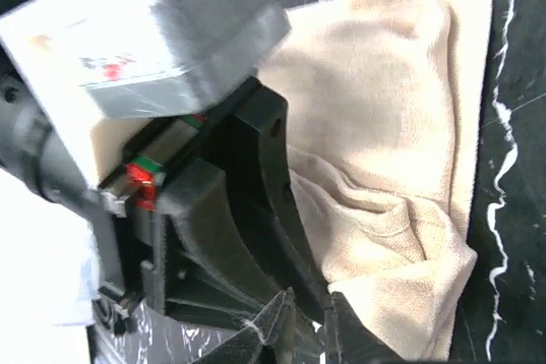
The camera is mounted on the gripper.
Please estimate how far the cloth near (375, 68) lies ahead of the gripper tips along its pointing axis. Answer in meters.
Approximately 0.088 meters

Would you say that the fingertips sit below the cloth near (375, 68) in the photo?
Yes

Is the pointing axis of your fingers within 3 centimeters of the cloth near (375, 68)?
No

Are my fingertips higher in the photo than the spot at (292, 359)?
Yes

